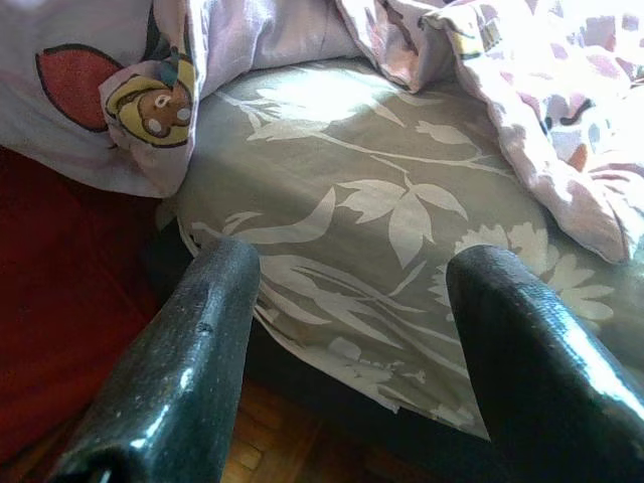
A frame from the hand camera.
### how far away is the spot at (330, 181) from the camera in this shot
29.8 centimeters

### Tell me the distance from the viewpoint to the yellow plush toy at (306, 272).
yellow plush toy not visible

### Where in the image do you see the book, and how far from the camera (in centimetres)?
no book in this image

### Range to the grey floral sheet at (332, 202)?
29.7 centimeters

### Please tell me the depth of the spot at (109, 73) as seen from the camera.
29.8 centimeters

